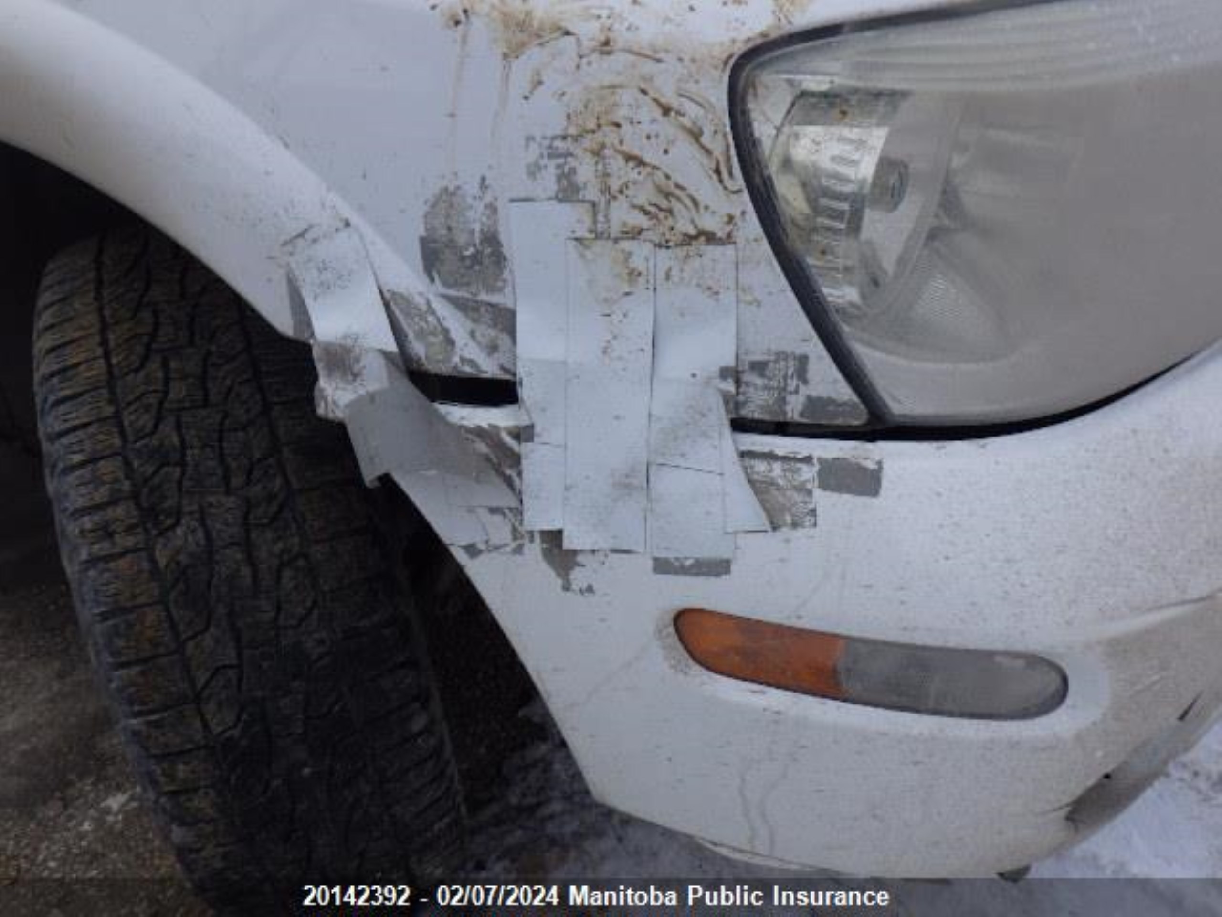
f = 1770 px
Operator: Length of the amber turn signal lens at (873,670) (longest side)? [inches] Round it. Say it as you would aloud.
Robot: Nine inches.
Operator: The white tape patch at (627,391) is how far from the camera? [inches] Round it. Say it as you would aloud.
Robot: Thirty-nine inches.
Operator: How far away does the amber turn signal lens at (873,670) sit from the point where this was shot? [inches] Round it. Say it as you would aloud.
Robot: Forty inches.
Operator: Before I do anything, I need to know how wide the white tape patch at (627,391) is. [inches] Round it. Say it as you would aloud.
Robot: Five inches.
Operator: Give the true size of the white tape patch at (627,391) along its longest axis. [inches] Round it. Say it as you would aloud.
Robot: Eight inches.
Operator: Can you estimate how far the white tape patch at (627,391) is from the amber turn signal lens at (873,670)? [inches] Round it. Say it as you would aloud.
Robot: Nine inches.
